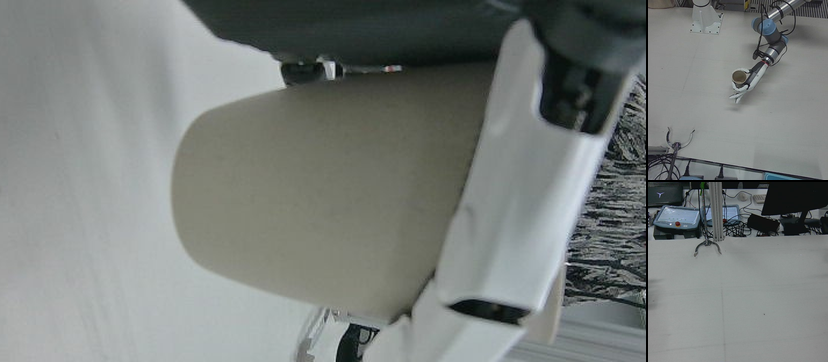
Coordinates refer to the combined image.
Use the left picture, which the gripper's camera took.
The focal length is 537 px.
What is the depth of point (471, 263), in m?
0.09
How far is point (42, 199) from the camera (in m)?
0.22
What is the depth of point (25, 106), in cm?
21.0
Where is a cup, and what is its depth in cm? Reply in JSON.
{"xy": [328, 192], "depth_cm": 12.1}
